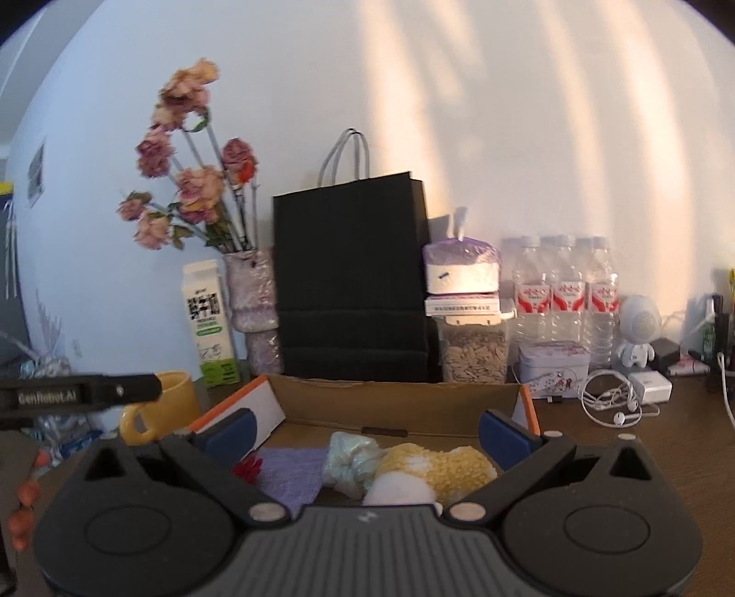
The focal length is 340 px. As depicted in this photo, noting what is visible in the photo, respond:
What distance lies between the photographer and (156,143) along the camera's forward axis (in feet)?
1.356

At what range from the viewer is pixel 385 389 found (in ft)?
1.308

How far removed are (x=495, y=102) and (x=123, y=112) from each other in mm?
1134

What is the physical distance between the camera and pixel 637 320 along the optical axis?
432mm

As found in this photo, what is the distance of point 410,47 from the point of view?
0.477m

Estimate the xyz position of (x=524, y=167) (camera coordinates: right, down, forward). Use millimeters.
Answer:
(264, -279, 491)

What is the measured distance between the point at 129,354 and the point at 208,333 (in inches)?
27.46

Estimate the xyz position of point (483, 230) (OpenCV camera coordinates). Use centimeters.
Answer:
(19.7, -17.4, 54.6)

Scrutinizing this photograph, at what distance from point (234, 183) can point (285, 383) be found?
32.7 cm

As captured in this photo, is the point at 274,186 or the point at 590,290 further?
the point at 274,186

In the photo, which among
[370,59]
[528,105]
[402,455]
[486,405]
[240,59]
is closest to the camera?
[402,455]

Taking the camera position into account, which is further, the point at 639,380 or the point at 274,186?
the point at 274,186

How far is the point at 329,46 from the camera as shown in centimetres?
51.8

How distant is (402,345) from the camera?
523mm

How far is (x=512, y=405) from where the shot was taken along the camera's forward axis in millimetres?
356

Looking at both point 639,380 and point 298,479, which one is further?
point 639,380

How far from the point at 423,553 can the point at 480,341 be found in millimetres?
458

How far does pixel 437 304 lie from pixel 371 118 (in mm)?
383

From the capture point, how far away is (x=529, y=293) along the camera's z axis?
1.644ft

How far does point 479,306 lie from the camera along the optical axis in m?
0.434

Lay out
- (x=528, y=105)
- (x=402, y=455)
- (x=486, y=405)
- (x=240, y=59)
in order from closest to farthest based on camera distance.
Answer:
(x=402, y=455) → (x=486, y=405) → (x=528, y=105) → (x=240, y=59)

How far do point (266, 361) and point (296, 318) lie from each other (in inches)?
4.74

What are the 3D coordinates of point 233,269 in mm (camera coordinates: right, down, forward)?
(-248, -113, 581)
